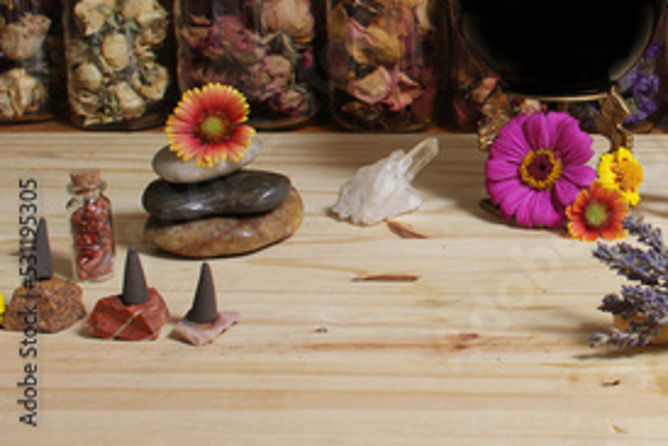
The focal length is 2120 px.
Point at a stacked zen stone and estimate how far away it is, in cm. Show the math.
Position in the image: (218, 205)
Endpoints: (145, 205), (303, 208)
Size in pixels = sqrt((303 - 145)^2 + (208 - 205)^2) = 158 px
True size: about 7.7 cm
Distance from the camera = focal length * true size / size in pixels = 2120 * 7.7 / 158 = 103.3 cm
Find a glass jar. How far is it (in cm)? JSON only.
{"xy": [118, 6], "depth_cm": 122.6}
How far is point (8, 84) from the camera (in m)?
1.245
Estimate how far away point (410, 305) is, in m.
0.974
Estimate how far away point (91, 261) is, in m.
0.996
